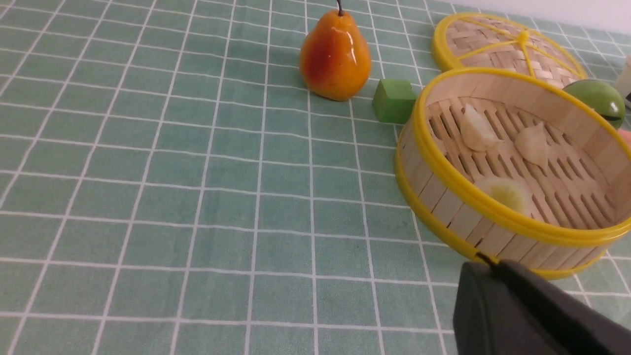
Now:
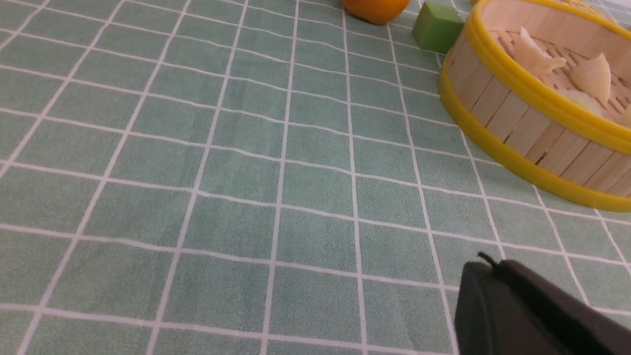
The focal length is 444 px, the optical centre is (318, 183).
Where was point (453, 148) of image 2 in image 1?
[404, 233]
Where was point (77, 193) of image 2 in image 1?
[83, 336]
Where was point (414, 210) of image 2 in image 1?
[366, 307]
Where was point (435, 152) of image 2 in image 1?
[387, 240]
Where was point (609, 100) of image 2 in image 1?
[549, 164]
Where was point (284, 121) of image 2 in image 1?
[253, 229]
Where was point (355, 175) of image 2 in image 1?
[315, 278]
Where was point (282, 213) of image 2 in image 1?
[252, 331]
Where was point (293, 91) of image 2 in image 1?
[261, 194]
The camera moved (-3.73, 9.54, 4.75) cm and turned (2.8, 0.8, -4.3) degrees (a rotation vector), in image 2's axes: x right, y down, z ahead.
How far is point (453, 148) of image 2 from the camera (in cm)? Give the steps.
In image 1: (404, 233)
Lens distortion: small
With the camera's turn undone = (404, 233) rotated by (-2.8, -0.8, 4.3) degrees = (393, 261)
Shift in y = 261 - 148 = 113 px
Pixels from centre = 261 - 183 = 78 px
Depth = (focal length · move down - pixels from centre · move ahead) / shift = (444 · 9.54 - 78 · 4.75) / 113 = (4235.76 - 370.5) / 113 = 3865.26 / 113 = 34.2 cm
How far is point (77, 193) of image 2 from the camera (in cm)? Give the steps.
In image 1: (83, 336)
Lens distortion: small
With the camera's turn undone = (83, 336) rotated by (-2.8, -0.8, 4.3) degrees = (59, 343)
Shift in y = 343 - 193 = 150 px
Pixels from centre = 343 - 183 = 160 px
Depth = (focal length · move down - pixels from centre · move ahead) / shift = (444 · 9.54 - 160 · 4.75) / 150 = (4235.76 - 760) / 150 = 3475.76 / 150 = 23.2 cm
